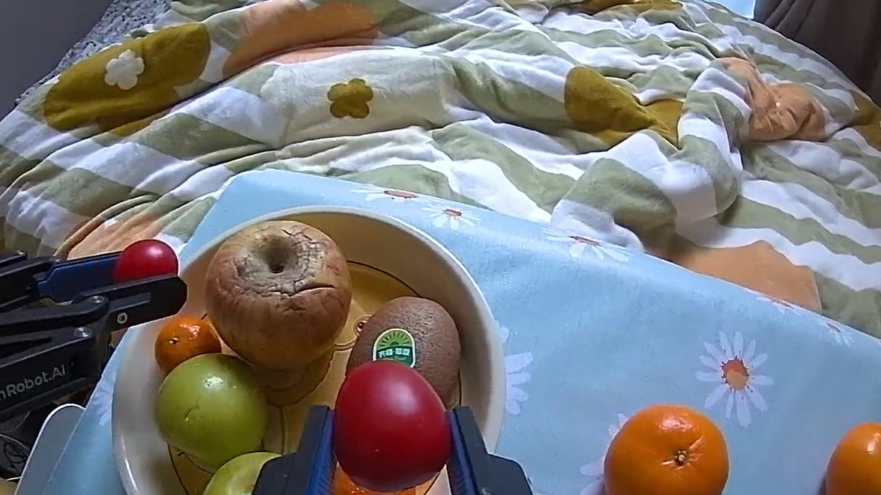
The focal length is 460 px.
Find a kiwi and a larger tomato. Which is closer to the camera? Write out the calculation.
Kiwi: pixel (409, 330), depth ≈ 19.8 cm
Larger tomato: pixel (388, 421), depth ≈ 10.4 cm
Comparison: 10.4 < 19.8
Closer to the camera: larger tomato
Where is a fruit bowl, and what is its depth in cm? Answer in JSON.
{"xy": [392, 259], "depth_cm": 24.7}
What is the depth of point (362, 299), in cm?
25.4
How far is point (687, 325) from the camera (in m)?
0.219
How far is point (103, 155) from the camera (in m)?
0.631
